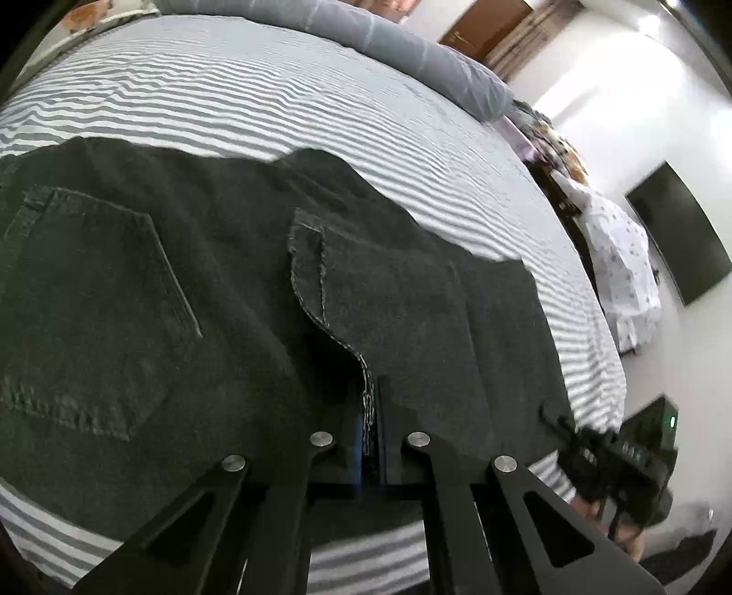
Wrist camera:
Query: Where in the image do you see a striped bed, and how far from the camera (in meters)?
Result: (320, 115), 0.26 m
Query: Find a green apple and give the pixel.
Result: I'd need a view that shows the green apple, and this one doesn't.
Query: Where in the image can you see the black jeans?
Result: (238, 284)
Query: Is it the case that the point at (261, 186) lies farther from the camera than the point at (395, 119)?
Result: No
Query: Need the closer of the point at (358, 529) and the point at (406, 111) to the camera.
Result: The point at (358, 529) is closer.
